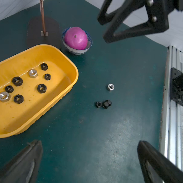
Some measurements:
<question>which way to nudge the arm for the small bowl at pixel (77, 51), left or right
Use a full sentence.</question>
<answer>Relative to my fingers, the small bowl at pixel (77, 51) is on my left.</answer>
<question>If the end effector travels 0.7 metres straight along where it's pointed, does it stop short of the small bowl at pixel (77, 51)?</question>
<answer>Nope.</answer>
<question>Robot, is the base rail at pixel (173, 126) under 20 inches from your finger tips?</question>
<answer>Yep.</answer>
